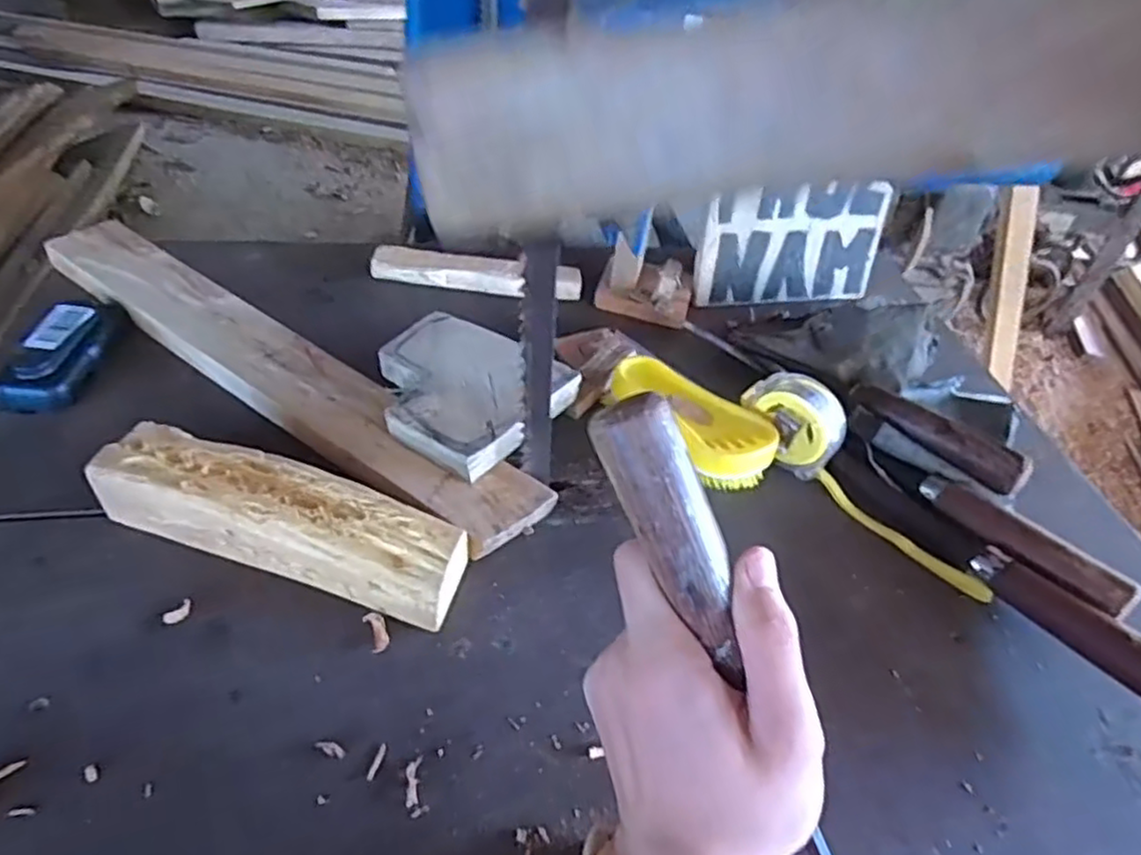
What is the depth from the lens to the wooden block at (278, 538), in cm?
39.8
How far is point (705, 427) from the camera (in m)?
0.470
